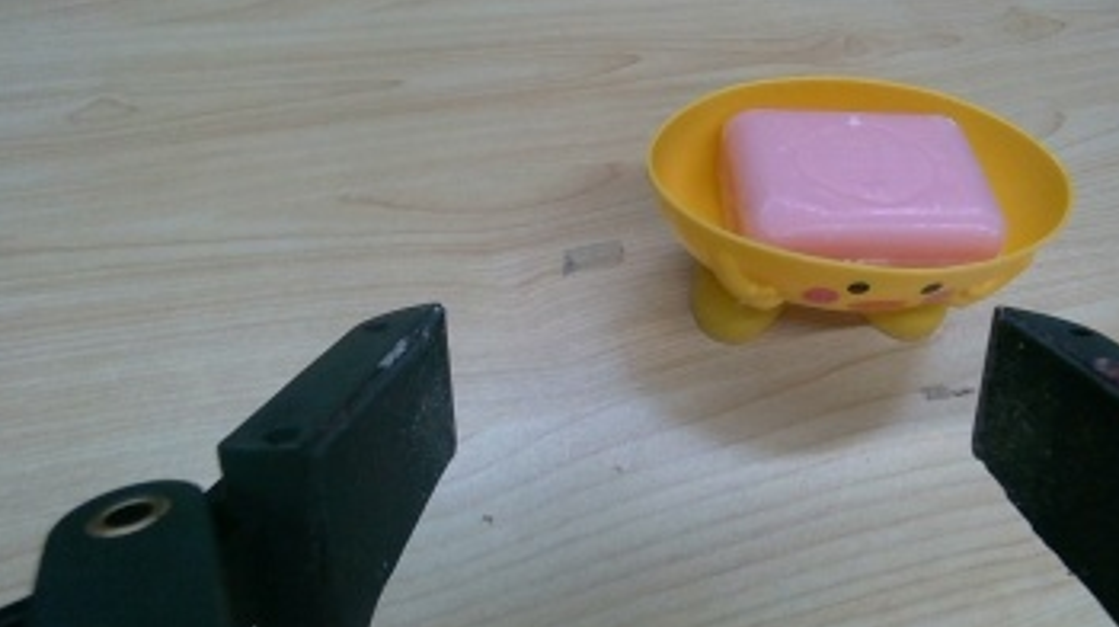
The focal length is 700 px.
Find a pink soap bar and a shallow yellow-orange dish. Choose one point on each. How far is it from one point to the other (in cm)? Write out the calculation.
Pink soap bar: at (858, 183), depth ≈ 19.5 cm
Shallow yellow-orange dish: at (756, 279), depth ≈ 18.9 cm
Gap across the image ≈ 4.0 cm
Depth gap = 19.5 − 18.9 = 0.6 cm
Total distance = √(gap across the image² + depth gap²) = √(4.0² + 0.6²) = 4.0 cm
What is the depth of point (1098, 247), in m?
0.273
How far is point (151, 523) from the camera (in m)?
0.060
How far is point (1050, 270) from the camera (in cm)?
26.3
